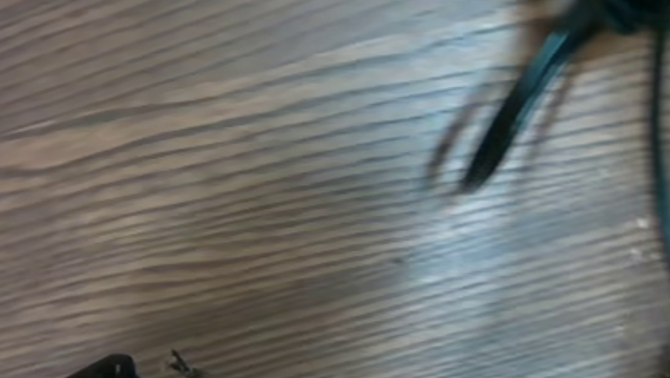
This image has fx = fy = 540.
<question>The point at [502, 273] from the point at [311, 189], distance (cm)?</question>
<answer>7.1 cm.</answer>
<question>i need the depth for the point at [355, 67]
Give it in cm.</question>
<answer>18.7 cm.</answer>
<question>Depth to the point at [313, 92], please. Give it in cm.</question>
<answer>18.8 cm.</answer>
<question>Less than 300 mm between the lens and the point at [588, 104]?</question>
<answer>Yes.</answer>
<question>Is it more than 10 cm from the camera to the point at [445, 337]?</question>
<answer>Yes.</answer>
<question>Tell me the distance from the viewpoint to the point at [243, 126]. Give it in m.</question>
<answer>0.190 m.</answer>
